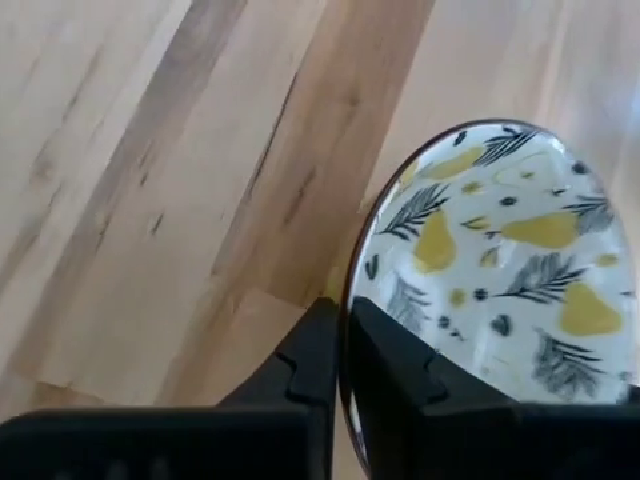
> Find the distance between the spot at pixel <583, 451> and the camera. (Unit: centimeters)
3.6
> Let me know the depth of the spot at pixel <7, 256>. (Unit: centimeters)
11.9
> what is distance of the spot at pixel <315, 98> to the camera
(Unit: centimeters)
16.3
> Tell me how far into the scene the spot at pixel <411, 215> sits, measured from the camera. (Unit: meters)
0.143
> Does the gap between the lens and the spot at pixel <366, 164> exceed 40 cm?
nope
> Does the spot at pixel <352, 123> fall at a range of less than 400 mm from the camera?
yep
